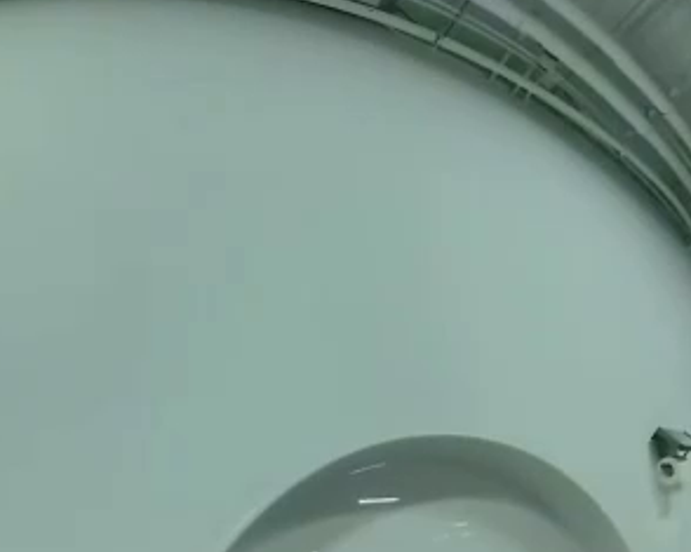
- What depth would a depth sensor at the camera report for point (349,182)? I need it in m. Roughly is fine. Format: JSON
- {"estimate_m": 0.69}
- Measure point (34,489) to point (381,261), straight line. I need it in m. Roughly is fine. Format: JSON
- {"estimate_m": 0.59}
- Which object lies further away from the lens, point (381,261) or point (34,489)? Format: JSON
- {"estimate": "point (381,261)"}
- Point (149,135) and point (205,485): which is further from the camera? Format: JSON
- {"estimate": "point (149,135)"}
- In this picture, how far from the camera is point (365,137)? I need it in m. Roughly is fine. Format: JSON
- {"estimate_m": 0.80}
